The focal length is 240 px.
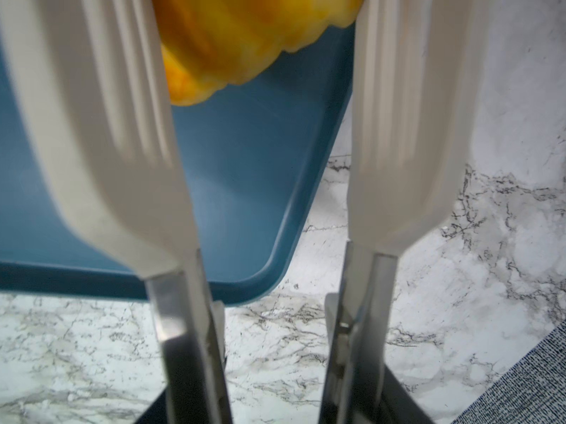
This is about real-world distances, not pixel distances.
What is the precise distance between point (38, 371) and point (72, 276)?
94mm

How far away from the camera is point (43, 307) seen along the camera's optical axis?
15.1 cm

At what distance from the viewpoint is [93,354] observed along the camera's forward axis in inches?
6.85

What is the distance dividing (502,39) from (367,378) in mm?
178

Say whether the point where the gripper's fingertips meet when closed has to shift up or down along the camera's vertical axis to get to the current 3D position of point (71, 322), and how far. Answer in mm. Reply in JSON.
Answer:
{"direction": "down", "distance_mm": 20}

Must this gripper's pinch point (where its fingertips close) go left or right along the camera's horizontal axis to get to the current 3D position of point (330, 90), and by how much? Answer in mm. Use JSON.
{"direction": "right", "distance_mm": 24}

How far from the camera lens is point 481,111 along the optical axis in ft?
0.47

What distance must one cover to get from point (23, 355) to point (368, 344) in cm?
22.7

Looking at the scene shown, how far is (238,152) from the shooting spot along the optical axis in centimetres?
12.4

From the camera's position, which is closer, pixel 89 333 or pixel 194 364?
pixel 194 364

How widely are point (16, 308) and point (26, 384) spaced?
6.9 centimetres

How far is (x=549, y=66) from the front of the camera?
0.459 ft

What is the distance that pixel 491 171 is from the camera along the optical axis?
0.17 m

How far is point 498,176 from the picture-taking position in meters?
0.17

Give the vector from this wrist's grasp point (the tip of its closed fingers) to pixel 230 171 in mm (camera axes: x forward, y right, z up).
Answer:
(32, -29, 68)

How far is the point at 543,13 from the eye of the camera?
4.94 inches

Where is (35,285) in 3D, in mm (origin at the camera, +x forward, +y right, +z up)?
(130, -132, -37)

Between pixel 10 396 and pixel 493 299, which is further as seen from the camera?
pixel 493 299

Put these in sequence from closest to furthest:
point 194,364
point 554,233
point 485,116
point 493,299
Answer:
1. point 194,364
2. point 485,116
3. point 554,233
4. point 493,299

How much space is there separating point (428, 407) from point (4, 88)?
1.548 feet

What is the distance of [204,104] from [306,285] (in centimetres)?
13.4

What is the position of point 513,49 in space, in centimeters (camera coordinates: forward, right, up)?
(13.1, 13.2, 8.7)

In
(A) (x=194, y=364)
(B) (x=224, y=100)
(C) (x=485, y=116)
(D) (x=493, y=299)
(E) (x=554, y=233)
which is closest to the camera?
(A) (x=194, y=364)

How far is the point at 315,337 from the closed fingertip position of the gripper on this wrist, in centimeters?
13.0

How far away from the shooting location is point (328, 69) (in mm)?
114

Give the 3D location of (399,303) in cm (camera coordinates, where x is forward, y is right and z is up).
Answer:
(21.2, 10.4, -7.6)

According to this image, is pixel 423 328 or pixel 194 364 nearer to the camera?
pixel 194 364
